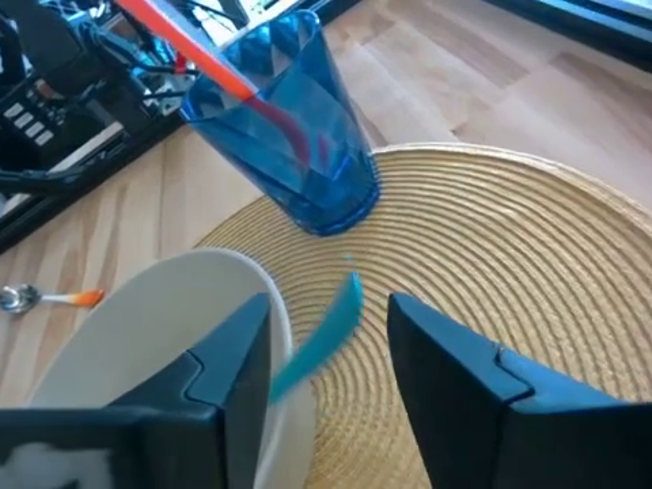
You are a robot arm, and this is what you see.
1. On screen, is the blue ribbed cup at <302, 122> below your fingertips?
No.
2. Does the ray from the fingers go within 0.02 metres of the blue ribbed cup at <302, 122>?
no
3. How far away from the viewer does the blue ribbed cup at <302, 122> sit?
0.224 metres from the camera.
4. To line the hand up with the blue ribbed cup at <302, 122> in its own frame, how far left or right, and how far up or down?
You'd move 0.008 metres left and 0.034 metres up.
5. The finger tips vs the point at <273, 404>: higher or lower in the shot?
The finger tips are higher in the shot.
